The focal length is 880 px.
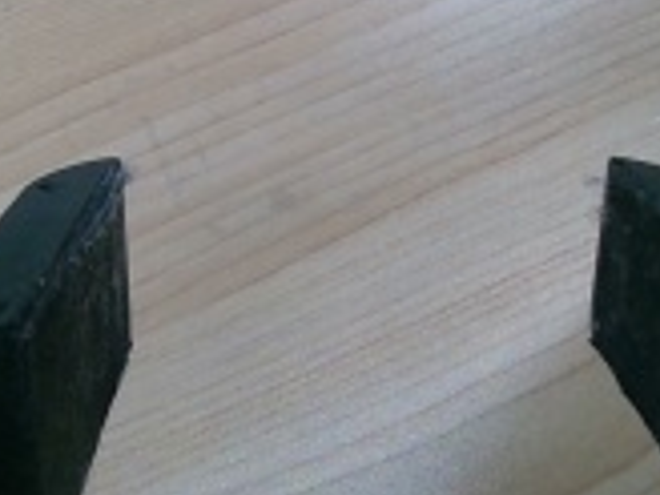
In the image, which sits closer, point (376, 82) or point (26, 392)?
point (26, 392)

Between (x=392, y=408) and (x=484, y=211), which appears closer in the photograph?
(x=392, y=408)

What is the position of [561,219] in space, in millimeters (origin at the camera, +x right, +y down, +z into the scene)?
(48, -6, 187)

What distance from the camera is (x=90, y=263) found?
0.090m

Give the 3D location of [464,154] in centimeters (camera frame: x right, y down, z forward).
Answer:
(3.0, -2.1, 19.9)

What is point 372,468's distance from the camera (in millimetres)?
161

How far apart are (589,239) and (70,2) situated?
155 mm

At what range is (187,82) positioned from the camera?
21.9 cm

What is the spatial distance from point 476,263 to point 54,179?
0.102m

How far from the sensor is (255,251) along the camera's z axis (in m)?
0.189

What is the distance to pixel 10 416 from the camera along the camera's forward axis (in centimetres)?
7.3

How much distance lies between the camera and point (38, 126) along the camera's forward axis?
214mm

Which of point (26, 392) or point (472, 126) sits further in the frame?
point (472, 126)

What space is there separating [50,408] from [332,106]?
0.467ft

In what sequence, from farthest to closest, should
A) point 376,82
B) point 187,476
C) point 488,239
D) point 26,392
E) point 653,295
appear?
point 376,82
point 488,239
point 187,476
point 653,295
point 26,392

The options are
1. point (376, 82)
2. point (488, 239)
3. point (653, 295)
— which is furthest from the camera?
point (376, 82)

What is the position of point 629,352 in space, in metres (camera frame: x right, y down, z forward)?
(0.035, 0.012, 0.107)

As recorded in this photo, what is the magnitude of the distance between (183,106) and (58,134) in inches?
1.25

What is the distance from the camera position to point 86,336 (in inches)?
3.56

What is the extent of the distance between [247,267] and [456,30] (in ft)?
0.279

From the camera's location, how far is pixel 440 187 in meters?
0.194

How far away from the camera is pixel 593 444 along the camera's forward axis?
161 millimetres
